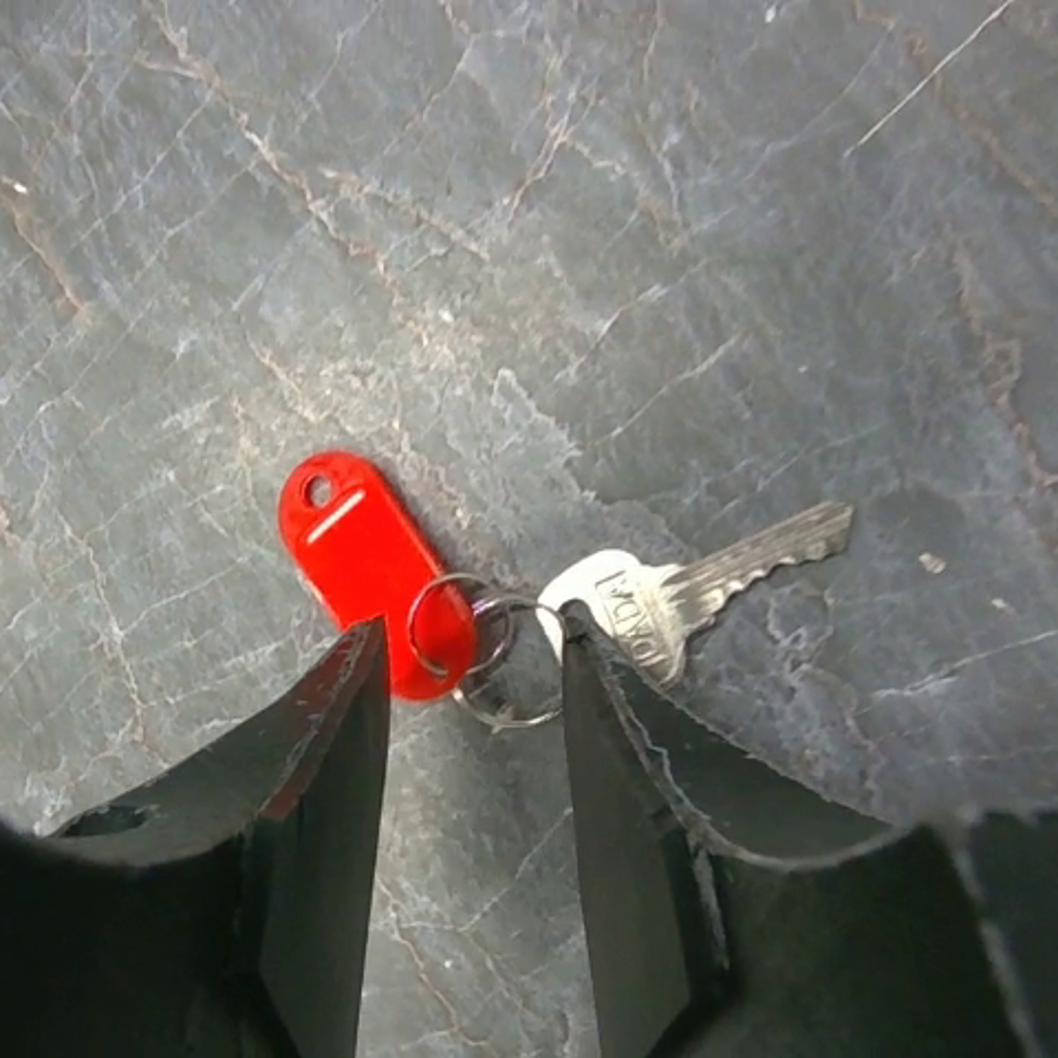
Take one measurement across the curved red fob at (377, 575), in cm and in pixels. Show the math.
Real size ≈ 4.8 cm
Edge pixels: (302, 464), (454, 689)
Apparent size = √((454 − 302)² + (689 − 464)²) = 272 px
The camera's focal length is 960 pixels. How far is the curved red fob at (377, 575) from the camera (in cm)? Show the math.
Distance = focal length × real size ÷ apparent size = 960 × 4.8 ÷ 272 = 16.9 cm
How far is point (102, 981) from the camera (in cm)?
4.7
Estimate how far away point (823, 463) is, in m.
0.155
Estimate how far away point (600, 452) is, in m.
0.163
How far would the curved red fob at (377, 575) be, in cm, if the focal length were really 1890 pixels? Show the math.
Distance = focal length × real size ÷ apparent size = 1890 × 4.8 ÷ 272 = 33.4 cm
